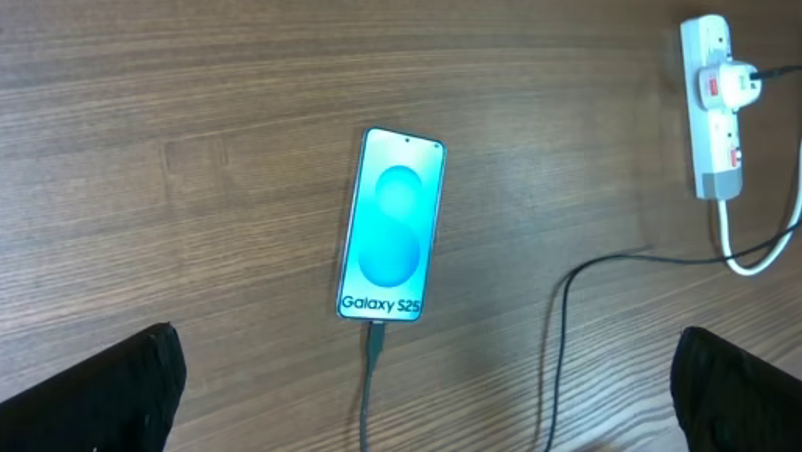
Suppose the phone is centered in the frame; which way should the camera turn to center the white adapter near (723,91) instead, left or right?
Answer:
right
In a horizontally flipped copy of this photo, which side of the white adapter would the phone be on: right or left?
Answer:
right
